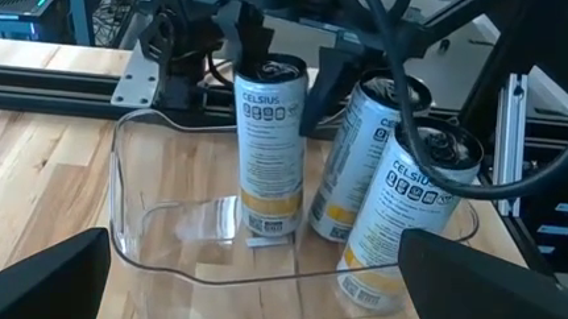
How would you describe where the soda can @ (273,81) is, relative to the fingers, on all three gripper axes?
Right by 25 millimetres, up by 15 millimetres, forward by 206 millimetres
